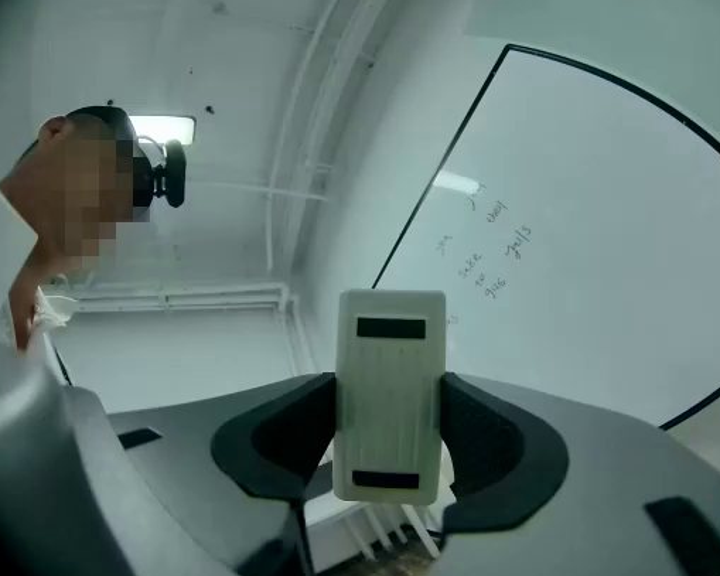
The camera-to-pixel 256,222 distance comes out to 2.38 m.
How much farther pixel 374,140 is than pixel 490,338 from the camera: 0.95 m.
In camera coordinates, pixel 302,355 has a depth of 2.29 m.
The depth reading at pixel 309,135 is 1.55 m.
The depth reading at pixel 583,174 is 0.24 m.
